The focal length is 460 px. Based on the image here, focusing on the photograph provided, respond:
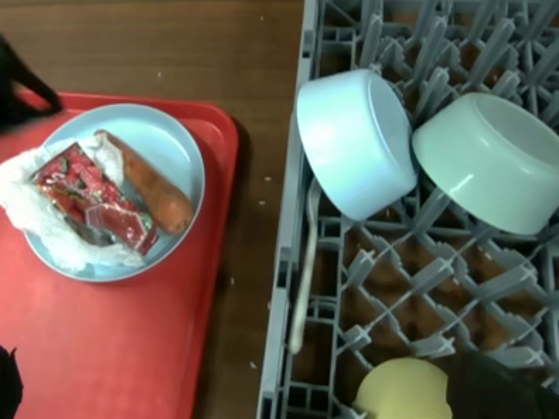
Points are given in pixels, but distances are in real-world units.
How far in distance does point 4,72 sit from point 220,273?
0.242 metres

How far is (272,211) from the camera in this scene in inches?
17.25

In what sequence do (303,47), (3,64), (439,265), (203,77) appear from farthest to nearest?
1. (203,77)
2. (303,47)
3. (439,265)
4. (3,64)

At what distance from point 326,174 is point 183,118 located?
21.3 cm

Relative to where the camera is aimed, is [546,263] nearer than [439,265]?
No

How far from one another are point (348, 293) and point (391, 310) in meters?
0.037

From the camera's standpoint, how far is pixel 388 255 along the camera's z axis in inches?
15.76

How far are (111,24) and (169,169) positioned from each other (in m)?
0.223

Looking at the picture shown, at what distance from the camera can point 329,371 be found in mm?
385

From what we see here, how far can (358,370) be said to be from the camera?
1.249 feet

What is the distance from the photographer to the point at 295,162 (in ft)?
1.141

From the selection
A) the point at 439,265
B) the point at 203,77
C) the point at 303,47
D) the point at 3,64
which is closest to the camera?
the point at 3,64

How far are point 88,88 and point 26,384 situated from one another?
0.314m

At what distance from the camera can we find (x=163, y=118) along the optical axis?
1.482ft

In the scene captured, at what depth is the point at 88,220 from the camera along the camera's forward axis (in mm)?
396

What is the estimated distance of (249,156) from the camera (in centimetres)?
45.9

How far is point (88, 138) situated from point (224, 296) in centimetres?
20.6

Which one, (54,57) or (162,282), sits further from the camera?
(54,57)

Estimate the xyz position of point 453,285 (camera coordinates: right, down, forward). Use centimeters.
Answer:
(14.6, 6.4, 40.7)

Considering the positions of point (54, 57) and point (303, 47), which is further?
point (54, 57)

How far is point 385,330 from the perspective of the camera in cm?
39.1

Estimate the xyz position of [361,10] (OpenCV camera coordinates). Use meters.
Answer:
(0.081, -0.199, 0.465)

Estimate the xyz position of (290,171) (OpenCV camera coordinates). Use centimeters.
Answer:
(0.8, -2.8, 34.6)
